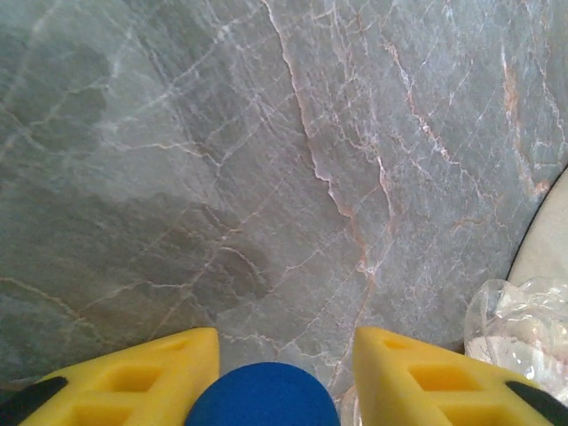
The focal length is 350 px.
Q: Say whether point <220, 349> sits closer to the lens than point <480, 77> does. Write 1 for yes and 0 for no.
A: 1
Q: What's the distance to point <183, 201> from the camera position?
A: approximately 3.1in
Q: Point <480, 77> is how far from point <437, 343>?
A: approximately 4.8in
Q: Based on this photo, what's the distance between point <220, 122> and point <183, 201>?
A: approximately 0.8in
